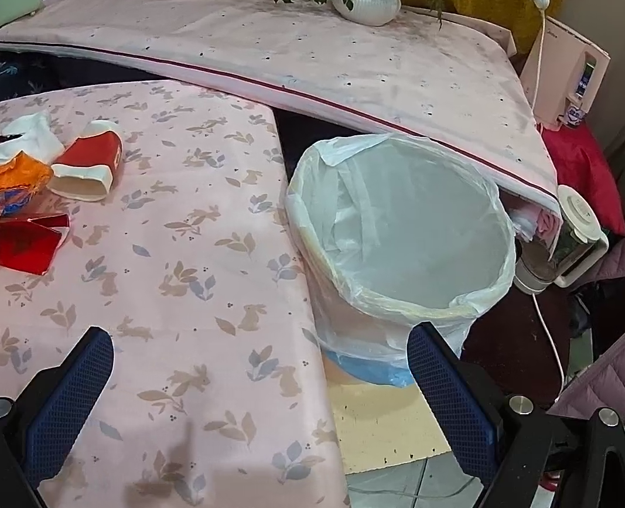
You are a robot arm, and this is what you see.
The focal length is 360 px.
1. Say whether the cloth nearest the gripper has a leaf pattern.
Yes, it does.
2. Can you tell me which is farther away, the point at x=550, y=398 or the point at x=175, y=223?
the point at x=550, y=398
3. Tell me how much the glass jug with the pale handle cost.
I can't tell its price from the photo.
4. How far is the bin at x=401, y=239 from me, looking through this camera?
~52.2 cm
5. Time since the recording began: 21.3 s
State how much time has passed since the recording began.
21.3 s have passed since the recording began.
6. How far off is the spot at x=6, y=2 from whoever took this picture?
~48.7 cm
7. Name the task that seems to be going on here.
Clearing trash into a bin.
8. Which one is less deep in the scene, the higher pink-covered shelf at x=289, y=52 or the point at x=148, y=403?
the point at x=148, y=403
